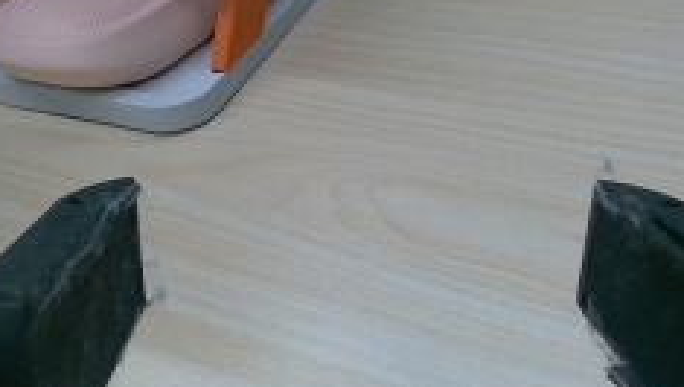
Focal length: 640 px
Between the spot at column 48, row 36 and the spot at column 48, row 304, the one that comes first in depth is the spot at column 48, row 304.
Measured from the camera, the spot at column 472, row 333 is 17.9 cm away.
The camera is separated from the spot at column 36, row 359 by 6.3 cm.
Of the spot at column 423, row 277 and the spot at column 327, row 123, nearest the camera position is the spot at column 423, row 277.
